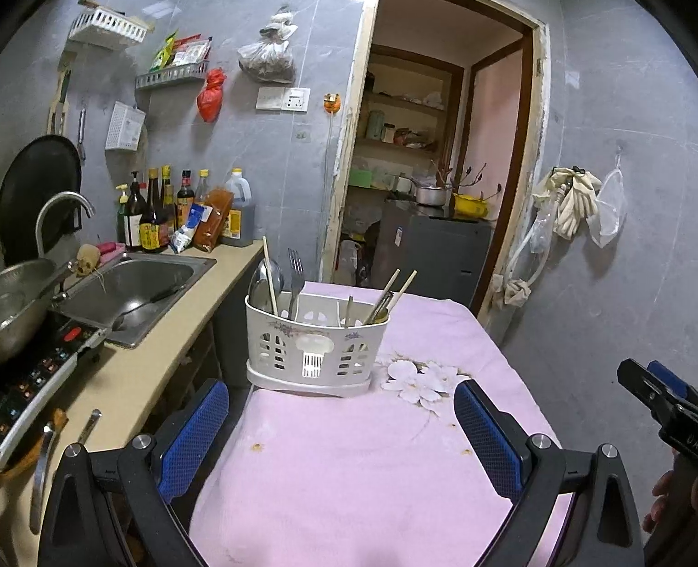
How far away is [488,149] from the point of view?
57.73 inches

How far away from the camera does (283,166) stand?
0.862 metres

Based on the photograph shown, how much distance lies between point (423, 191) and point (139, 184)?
1.448 metres

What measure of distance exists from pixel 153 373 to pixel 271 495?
10.00 inches

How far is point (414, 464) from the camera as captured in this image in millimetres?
289

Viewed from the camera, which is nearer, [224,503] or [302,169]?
[224,503]

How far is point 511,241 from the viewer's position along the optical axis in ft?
3.268

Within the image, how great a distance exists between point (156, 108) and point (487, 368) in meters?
1.306

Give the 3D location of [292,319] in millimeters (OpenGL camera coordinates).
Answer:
(-79, -50, -384)

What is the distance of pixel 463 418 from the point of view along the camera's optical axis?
9.3cm

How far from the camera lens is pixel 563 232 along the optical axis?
2.499 ft

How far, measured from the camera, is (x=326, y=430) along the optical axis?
0.326 meters

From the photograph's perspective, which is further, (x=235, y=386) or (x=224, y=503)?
(x=235, y=386)

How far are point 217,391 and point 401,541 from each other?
0.260 m

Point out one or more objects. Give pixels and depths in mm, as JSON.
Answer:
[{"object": "pink cloth-covered table", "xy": [346, 464], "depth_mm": 280}, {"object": "white perforated plastic utensil caddy", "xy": [316, 345], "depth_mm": 340}]

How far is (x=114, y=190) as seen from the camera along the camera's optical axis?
664 millimetres

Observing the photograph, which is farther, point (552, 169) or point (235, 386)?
point (235, 386)

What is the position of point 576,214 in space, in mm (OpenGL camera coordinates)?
(782, 252, -720)
